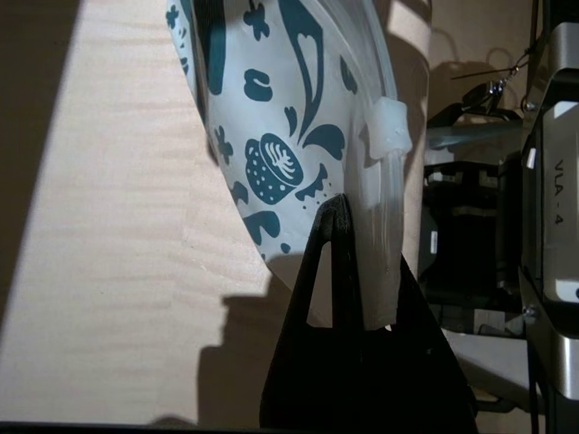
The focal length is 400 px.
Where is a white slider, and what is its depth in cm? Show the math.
Position in the image: (388, 127)
Endpoints: (386, 97), (391, 153)
Span in pixels = √((391 - 386)² + (153 - 97)²) = 56 px
Real span ≈ 1.2 cm
Depth = focal length · real span / span in pixels = 400 · 1.2 / 56 = 8.6 cm
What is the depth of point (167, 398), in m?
0.191
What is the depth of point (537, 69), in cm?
42.5
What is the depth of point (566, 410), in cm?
33.9
